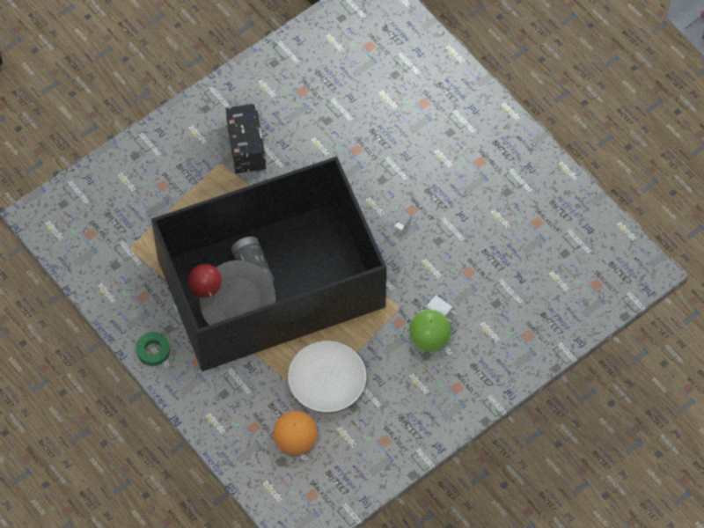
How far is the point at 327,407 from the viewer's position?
434.0 centimetres

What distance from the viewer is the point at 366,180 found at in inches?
180.48

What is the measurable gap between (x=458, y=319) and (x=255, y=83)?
67.4 centimetres

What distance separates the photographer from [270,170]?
459.6 centimetres

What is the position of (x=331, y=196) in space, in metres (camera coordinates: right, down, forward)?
(-0.041, -0.133, 4.531)

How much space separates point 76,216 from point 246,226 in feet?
1.13

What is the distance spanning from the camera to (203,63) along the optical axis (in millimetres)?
5794

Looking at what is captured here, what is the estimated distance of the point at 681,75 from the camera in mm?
5777

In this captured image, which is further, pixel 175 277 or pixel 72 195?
pixel 72 195

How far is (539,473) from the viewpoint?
5.28 metres

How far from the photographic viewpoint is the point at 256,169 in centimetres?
458.9

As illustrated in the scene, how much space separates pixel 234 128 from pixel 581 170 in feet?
2.30

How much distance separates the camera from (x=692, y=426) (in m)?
5.33

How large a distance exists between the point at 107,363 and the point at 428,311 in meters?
1.27

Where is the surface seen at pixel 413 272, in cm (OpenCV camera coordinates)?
(12.0, 1.6, 448.9)
